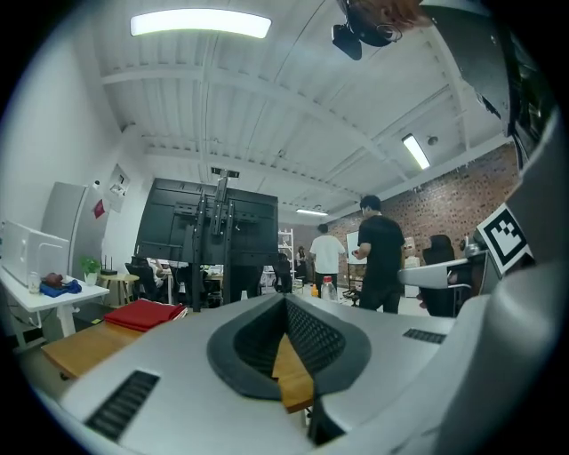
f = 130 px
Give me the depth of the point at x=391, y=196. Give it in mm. around 3645 mm
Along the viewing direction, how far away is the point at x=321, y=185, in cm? around 383.1 cm
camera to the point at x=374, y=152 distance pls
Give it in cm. around 227.0 cm
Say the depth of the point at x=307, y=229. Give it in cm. around 643.6 cm
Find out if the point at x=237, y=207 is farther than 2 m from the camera no
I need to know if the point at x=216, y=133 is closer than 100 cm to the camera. no
